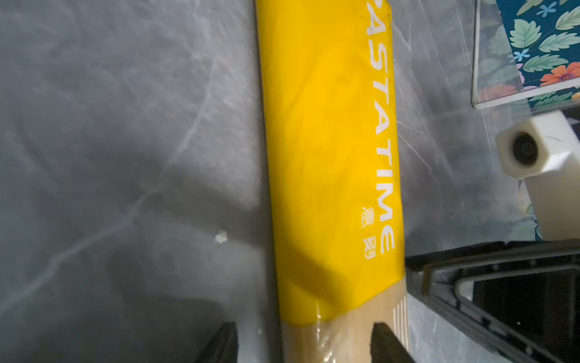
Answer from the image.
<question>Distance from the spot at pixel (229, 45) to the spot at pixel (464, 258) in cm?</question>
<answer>14.1 cm.</answer>
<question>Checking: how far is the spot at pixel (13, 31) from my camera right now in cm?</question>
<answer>7.0 cm.</answer>
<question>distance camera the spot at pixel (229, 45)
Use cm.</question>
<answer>10.8 cm.</answer>
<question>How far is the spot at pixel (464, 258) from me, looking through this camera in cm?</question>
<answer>12.4 cm.</answer>
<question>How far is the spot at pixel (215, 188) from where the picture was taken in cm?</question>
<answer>9.9 cm.</answer>
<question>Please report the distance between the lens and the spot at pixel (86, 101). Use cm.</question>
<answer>7.8 cm.</answer>
